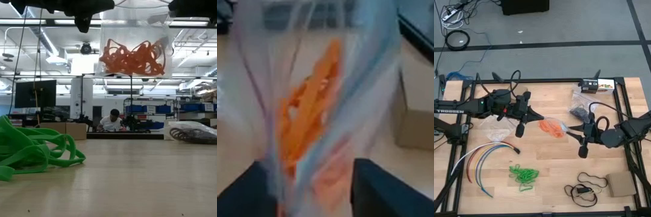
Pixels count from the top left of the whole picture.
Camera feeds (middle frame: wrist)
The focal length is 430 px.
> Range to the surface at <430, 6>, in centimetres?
294.3
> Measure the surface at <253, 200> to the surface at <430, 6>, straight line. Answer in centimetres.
302.8
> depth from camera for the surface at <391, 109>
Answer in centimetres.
55.0
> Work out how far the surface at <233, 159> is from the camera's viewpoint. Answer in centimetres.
44.2
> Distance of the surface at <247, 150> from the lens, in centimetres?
45.7
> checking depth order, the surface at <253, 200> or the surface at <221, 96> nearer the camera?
surface at <253, 200>
